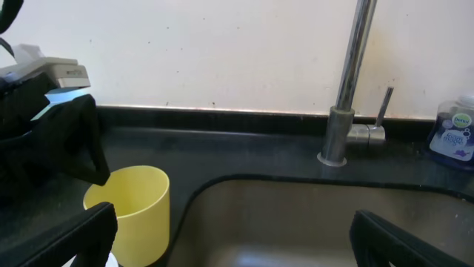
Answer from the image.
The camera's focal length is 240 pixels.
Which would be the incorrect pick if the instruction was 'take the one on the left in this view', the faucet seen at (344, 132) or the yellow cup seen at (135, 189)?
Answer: the faucet
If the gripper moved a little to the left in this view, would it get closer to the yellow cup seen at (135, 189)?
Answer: yes
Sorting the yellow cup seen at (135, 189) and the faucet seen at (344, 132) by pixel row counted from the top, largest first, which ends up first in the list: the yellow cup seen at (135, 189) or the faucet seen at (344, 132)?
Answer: the yellow cup
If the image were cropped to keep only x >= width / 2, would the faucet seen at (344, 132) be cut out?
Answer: no
